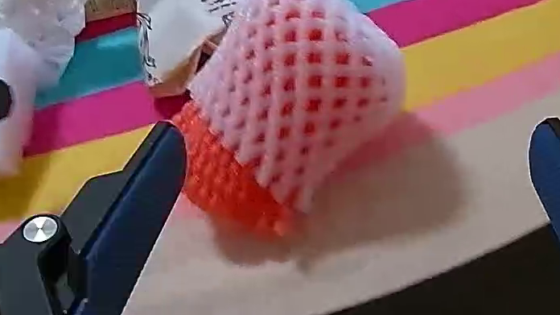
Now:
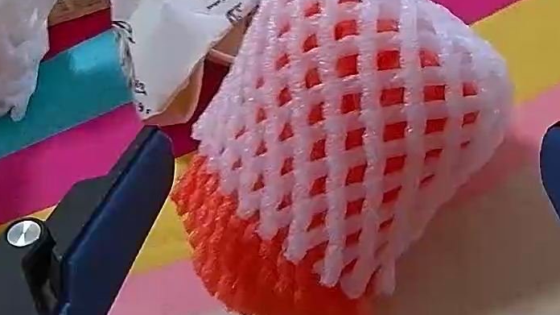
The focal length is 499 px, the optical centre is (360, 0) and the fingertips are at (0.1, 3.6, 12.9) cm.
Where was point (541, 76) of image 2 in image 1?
[450, 84]
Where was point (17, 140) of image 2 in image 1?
[52, 95]
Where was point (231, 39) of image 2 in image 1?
[221, 35]
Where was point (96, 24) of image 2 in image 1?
[121, 23]
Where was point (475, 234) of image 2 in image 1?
[375, 184]
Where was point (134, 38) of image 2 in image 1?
[152, 26]
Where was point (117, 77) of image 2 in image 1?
[135, 54]
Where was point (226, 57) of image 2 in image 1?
[214, 46]
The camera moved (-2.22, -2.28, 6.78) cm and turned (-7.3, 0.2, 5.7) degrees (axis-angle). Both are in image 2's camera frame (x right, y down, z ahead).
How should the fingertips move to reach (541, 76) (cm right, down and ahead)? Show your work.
In image 1: (450, 84)
Lens distortion: too large to triangulate
Depth ~ 18.1 cm
Right of the camera ~ 6.9 cm
Down from the camera ~ 2.9 cm
From the fingertips = (right, down, depth) - fingertips = (6.9, 2.9, 18.1) - (0.1, 3.6, 12.9) = (6.8, -0.7, 5.2) cm
Between the fingers? no
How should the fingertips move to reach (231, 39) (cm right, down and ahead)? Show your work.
In image 1: (221, 35)
Lens distortion: small
Without the rotation = (221, 35) rotated by (7.3, -0.2, -5.7) degrees = (220, -15)
Disparity in y = -15 - 39 = -54 px
Pixels from centre = -15 - 0 = -15 px
Depth = (focal length * move down - pixels from centre * move ahead) / disparity = (499 * (-2.28) - (-15) * 6.78) / (-54) = (-1137.72 - (-101.7)) / (-54) = -1036.02 / (-54) = 19.2 cm
Right of the camera = (x - centre x) * depth / focal length = (231 - 360) * 19.2 / 499 = -5.0 cm
Down from the camera = (y - centre y) * depth / focal length = (39 - 0) * 19.2 / 499 = 1.5 cm
From the fingertips = (right, down, depth) - fingertips = (-5.0, 1.5, 19.2) - (0.1, 3.6, 12.9) = (-5.1, -2.1, 6.3) cm
Between the fingers? no
